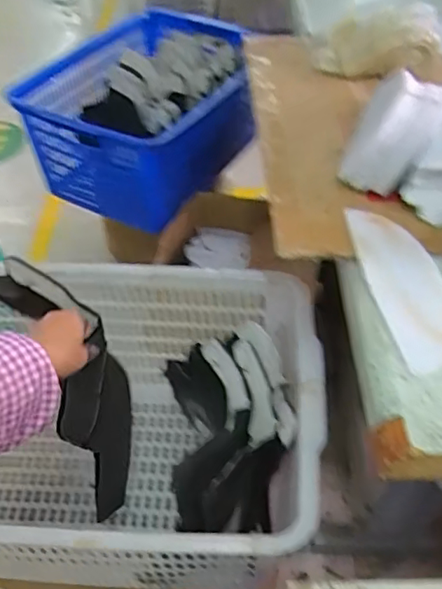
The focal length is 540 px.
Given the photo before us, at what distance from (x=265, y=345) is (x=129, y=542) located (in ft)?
1.208

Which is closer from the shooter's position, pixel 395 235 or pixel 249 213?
pixel 395 235

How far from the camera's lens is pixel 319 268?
117.7 centimetres

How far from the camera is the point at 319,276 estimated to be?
118.4cm

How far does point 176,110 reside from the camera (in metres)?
1.353

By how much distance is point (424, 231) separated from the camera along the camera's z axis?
0.589 metres

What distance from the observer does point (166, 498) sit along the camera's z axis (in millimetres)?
765

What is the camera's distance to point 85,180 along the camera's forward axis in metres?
1.373

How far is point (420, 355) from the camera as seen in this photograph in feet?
1.528

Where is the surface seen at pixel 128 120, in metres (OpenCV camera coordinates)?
(-0.225, -0.392, 1.443)

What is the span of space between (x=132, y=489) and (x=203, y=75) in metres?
0.988

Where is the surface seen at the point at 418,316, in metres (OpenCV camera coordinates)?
(0.173, 0.026, 0.489)

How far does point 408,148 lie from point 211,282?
0.297m

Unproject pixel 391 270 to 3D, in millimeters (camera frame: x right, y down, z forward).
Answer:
(159, -15, 531)

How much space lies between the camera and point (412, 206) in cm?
61.2

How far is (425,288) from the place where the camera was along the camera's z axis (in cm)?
50.8

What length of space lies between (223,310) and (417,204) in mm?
310

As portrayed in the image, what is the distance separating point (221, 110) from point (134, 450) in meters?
0.805

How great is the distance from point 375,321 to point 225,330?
1.193 ft
